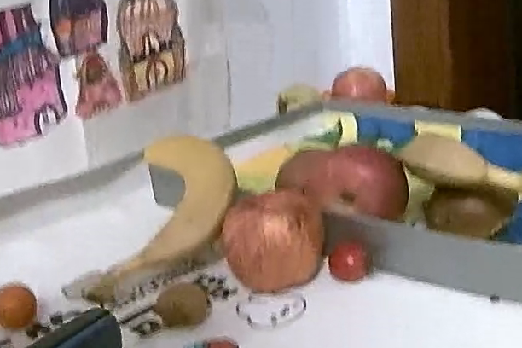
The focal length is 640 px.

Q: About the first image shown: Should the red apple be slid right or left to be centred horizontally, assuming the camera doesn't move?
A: left
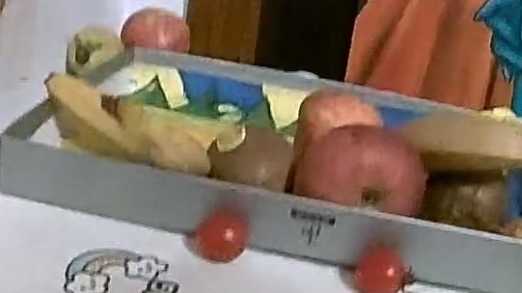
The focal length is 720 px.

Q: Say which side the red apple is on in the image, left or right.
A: right
